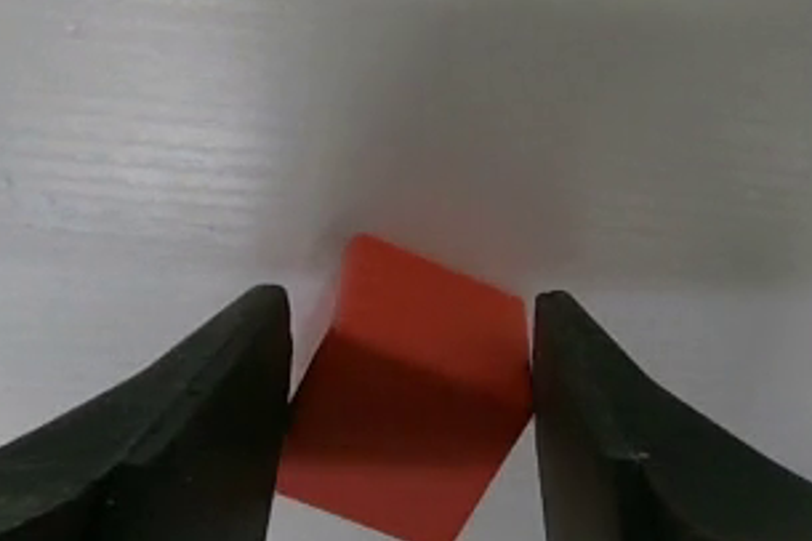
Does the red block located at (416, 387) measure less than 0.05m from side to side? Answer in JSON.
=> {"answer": true}
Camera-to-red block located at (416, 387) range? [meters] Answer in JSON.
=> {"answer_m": 0.141}
